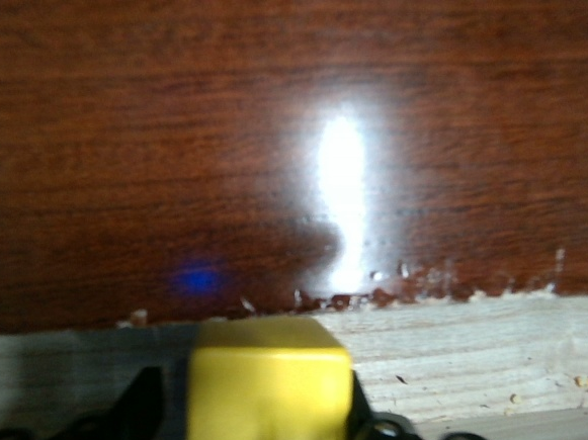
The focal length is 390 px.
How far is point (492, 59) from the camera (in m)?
0.084
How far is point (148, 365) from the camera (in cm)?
15.9
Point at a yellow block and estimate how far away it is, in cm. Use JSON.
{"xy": [270, 381], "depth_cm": 11.1}
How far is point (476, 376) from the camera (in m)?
0.178
